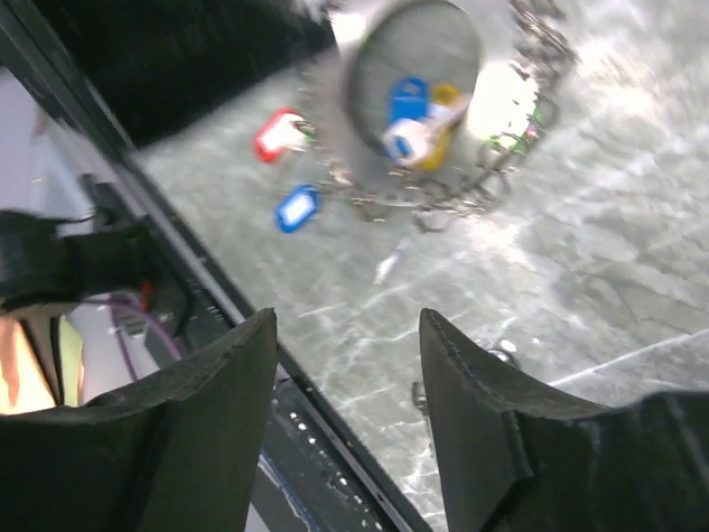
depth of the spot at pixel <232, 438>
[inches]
Roughly 4 in from the viewpoint.

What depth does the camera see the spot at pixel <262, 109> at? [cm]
It's 33 cm away.

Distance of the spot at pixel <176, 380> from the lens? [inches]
About 3 in from the camera.

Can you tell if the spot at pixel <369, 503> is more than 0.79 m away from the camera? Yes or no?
no

